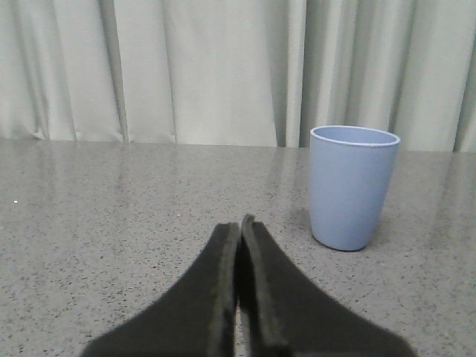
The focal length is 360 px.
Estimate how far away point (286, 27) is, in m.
0.646
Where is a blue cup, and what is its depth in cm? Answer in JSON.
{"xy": [352, 158], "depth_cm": 30.3}
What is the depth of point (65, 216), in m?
0.386
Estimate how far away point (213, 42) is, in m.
0.631
